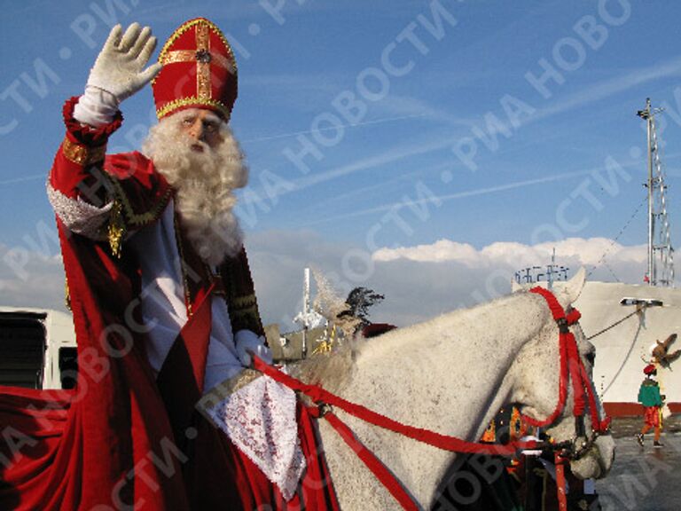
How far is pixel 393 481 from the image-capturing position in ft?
9.68

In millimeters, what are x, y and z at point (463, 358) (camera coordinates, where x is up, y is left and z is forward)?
(-459, -546, 3270)

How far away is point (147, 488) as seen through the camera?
2594mm

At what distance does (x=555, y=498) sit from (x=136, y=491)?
17.5 ft

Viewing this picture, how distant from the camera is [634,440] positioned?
17.5m

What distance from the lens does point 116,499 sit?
8.55 ft

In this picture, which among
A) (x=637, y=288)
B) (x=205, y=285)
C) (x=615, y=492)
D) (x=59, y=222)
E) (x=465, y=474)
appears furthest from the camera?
(x=637, y=288)

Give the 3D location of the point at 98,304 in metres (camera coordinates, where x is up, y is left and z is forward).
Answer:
(-0.18, 0.88, 2.68)

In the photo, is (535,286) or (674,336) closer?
(535,286)

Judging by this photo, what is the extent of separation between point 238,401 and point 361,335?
75cm

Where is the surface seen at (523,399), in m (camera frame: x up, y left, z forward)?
(-0.67, -0.85, 3.41)

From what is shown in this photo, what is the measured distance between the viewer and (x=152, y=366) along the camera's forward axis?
9.66 ft

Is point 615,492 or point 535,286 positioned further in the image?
point 615,492

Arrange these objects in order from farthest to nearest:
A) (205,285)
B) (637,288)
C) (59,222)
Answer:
(637,288), (205,285), (59,222)

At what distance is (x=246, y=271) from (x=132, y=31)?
4.74 ft

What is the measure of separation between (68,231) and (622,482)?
37.5 ft

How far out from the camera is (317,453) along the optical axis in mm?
2932

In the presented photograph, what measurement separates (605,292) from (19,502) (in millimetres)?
22344

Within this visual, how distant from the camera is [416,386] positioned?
321 centimetres

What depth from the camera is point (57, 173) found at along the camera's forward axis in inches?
99.9

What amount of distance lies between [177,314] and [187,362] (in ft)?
0.72

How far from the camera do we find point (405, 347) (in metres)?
3.31

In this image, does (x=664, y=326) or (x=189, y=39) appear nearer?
(x=189, y=39)
